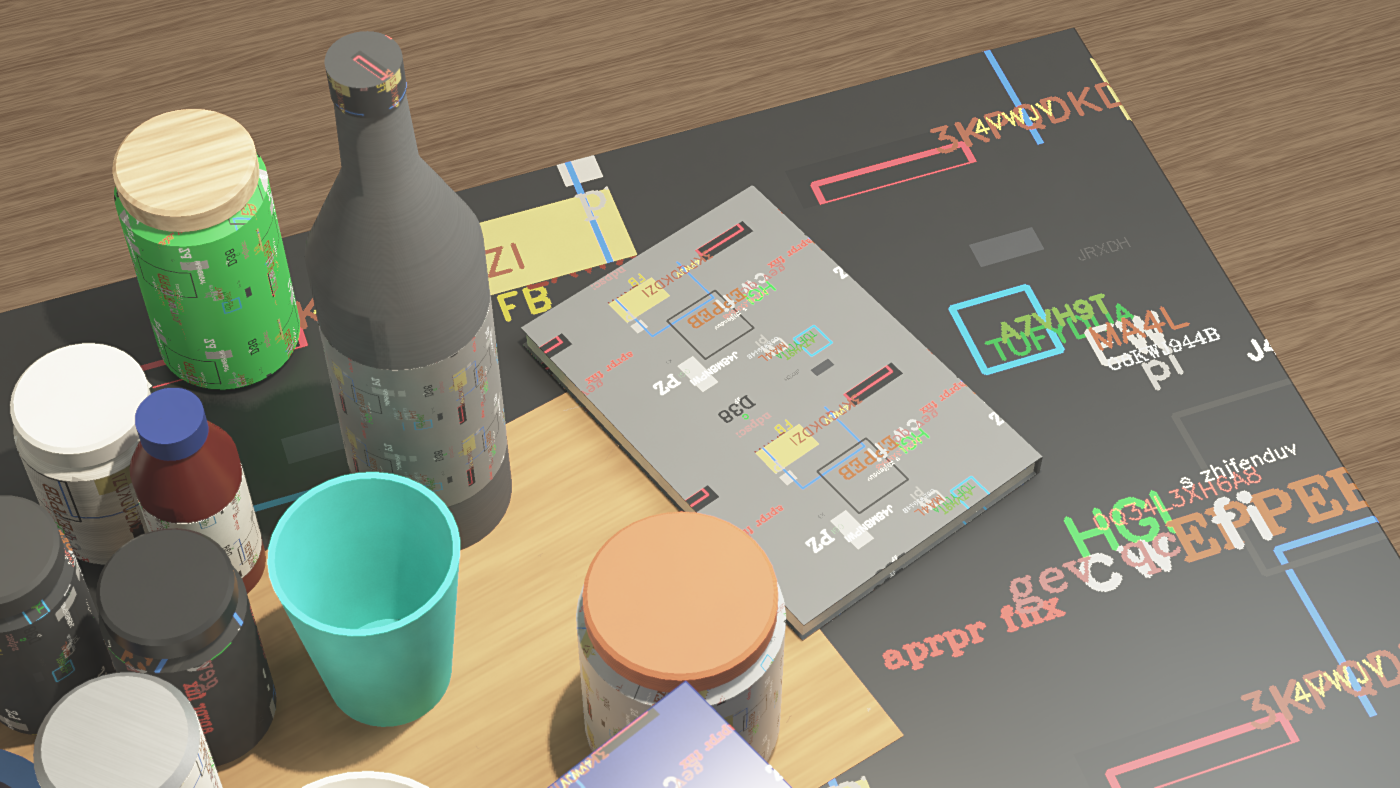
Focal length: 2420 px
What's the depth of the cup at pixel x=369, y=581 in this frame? 110.9 centimeters.
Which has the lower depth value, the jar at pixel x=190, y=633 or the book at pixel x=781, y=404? The jar.
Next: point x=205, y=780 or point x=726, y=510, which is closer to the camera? Point x=205, y=780.
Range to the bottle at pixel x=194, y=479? 106.5 centimeters.
